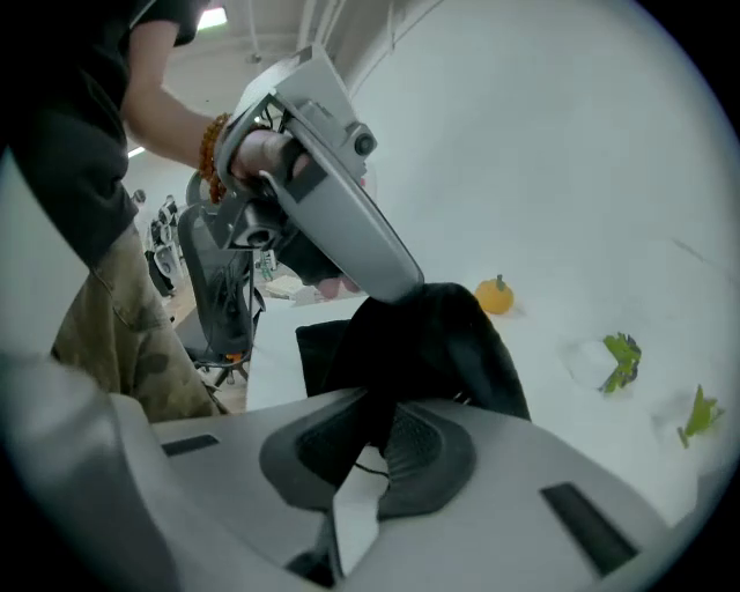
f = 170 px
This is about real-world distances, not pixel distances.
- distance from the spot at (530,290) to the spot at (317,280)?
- 0.50 m
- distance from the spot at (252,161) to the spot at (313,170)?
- 0.06 m
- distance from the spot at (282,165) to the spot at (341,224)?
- 0.05 m
